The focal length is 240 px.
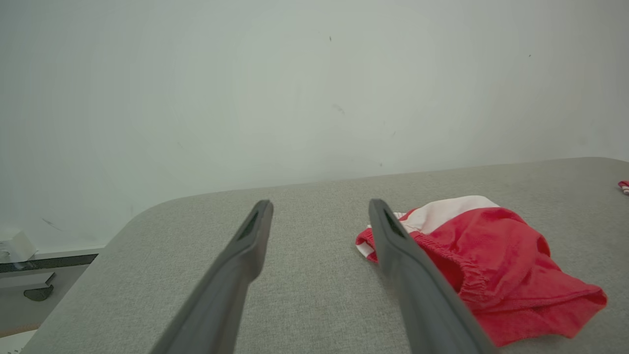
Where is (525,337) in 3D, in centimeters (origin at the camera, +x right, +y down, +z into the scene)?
(15.2, 11.8, 16.4)

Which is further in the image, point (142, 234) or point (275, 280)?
point (142, 234)

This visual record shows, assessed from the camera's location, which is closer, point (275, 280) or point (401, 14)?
point (275, 280)

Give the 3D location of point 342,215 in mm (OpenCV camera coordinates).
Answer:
(40, 60, 331)

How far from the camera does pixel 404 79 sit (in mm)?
622

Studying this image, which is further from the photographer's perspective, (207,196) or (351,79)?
(351,79)

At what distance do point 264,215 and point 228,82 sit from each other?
559mm

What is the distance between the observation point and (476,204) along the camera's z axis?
27.4cm

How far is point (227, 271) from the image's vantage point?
0.229ft

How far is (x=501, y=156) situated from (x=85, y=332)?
102.0cm

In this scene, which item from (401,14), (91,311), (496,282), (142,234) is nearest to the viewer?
(496,282)

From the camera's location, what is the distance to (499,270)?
176mm

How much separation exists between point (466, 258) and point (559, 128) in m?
0.914

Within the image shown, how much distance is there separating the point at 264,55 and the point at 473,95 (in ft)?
1.888

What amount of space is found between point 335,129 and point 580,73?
0.762 m

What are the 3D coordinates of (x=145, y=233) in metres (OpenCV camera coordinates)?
(-0.245, 0.090, 0.351)

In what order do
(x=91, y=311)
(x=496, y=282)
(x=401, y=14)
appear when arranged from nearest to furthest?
(x=496, y=282)
(x=91, y=311)
(x=401, y=14)

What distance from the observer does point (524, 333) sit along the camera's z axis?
16.5 centimetres

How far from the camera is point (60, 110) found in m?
0.549

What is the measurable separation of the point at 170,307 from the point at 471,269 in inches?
10.31

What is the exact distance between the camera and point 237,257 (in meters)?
0.075

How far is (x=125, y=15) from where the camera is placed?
490 millimetres

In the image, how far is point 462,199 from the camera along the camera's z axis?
0.284 meters
